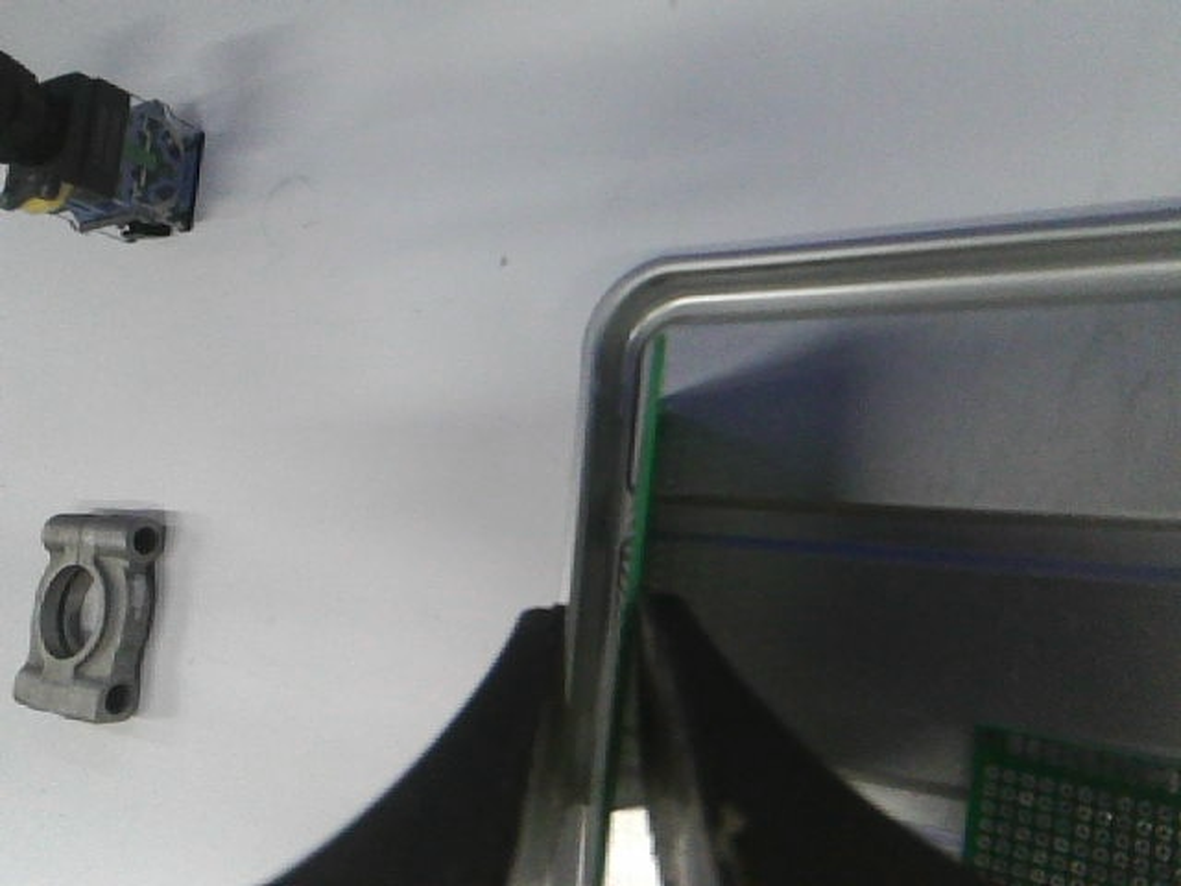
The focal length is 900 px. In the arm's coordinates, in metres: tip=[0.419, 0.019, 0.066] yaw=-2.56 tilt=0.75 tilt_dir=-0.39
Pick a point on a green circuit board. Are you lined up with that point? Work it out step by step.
Green circuit board: pixel (1063, 813)
Where the gripper would land if it went straight down: (742, 658)
Offset right in the image ≈ 0.050 m
Offset up in the image ≈ -0.023 m
Image right, in the arm's axes = (cos(yaw), sin(yaw)) = (cos(-2.56), sin(-2.56)) = (-0.836, -0.549)
Image up, in the arm's axes = (-sin(yaw), cos(yaw)) = (0.549, -0.836)
Move = offset right × image right + offset up × image up = 0.050 × (-0.836, -0.549) + (-0.023) × (0.549, -0.836) = (-0.054, -0.008) m
Target = tip + move = (0.419, 0.019) + (-0.054, -0.008) = (0.365, 0.011) m
Distance to move = √((-0.054)² + (-0.008)²) = 0.055 m
Lined up (within 0.02 m)? 0.055 ≥ 0.02, so no
